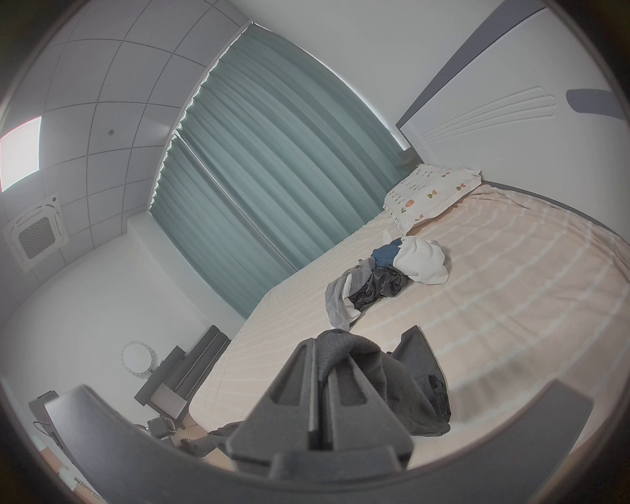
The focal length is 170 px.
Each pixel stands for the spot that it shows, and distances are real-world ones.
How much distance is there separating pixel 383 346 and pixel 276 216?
5.594 feet

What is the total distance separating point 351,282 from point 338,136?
141.4 centimetres

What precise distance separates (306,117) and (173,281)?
2.96m

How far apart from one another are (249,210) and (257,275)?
36.10 inches

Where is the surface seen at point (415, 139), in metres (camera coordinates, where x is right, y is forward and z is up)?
(0.631, 0.837, 0.696)

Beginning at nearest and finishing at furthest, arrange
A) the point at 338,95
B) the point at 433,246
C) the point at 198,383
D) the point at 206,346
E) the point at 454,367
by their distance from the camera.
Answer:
the point at 454,367 < the point at 433,246 < the point at 338,95 < the point at 198,383 < the point at 206,346

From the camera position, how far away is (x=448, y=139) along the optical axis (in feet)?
1.75

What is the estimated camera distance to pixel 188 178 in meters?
1.88

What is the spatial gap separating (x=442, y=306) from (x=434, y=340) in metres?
0.09

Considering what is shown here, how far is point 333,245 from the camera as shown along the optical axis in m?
1.85

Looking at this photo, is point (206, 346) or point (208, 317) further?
point (208, 317)

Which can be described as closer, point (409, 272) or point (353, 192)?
point (409, 272)

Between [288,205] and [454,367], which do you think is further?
[288,205]

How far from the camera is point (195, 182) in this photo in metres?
1.88

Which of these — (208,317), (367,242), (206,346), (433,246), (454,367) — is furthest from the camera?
(208,317)

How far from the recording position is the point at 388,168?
1.40 meters

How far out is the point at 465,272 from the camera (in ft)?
1.15

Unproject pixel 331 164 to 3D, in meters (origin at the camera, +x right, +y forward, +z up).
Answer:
(0.162, 1.491, 0.823)

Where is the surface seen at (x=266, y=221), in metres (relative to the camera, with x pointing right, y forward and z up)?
(-0.543, 1.910, 0.348)

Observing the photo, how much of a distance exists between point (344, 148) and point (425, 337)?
1570mm

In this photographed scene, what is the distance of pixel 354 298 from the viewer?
564mm

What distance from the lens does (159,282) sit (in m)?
2.25

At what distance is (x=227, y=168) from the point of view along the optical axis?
171.0 centimetres
